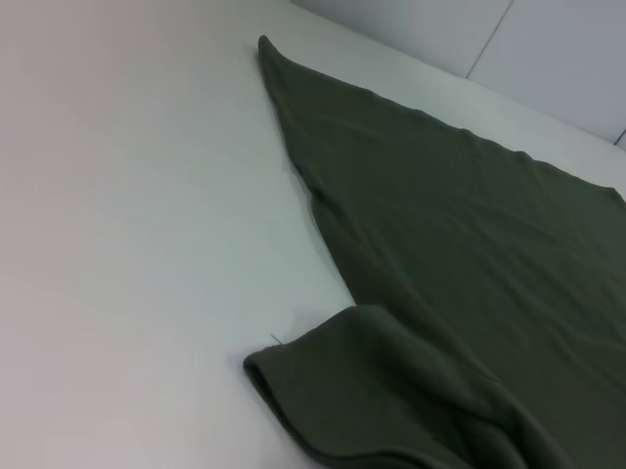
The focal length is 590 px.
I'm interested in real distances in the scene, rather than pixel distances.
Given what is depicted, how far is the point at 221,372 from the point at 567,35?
1.012 metres

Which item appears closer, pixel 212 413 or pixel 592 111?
pixel 212 413

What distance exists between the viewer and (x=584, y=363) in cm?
36.9

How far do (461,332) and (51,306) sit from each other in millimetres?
211

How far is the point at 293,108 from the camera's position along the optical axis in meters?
0.517

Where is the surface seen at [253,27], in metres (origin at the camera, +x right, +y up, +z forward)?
(-0.061, 0.244, 0.693)

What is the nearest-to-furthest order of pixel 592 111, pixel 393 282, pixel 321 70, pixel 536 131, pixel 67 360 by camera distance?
pixel 67 360
pixel 393 282
pixel 321 70
pixel 536 131
pixel 592 111

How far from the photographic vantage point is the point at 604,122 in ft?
3.787

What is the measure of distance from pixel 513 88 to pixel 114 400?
3.347 feet

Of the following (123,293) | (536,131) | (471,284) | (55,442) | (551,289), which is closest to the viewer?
(55,442)

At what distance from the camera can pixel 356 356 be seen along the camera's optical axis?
0.277 metres

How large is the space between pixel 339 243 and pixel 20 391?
20.7cm

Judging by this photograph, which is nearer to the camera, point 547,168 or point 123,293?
point 123,293

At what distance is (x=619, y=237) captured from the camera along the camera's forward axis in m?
0.645

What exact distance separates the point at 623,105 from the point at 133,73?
1.020 metres

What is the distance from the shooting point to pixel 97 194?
29.2 cm

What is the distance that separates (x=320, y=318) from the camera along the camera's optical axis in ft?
0.948

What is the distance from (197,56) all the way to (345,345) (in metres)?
0.343

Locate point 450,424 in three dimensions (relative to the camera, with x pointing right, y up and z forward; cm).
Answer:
(6.4, -8.4, 26.9)

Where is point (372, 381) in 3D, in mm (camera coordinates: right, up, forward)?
(29, -64, 268)

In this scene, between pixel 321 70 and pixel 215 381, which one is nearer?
pixel 215 381

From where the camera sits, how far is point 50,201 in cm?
27.2

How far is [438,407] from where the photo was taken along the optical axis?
0.895 ft
